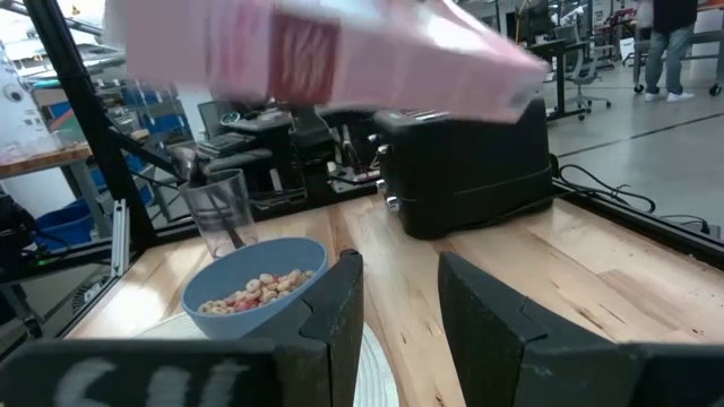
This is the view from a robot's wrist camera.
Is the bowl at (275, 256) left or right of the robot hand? Left
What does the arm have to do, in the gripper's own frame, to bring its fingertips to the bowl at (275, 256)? 0.123 m to the left, then 0.155 m down, then 0.291 m forward
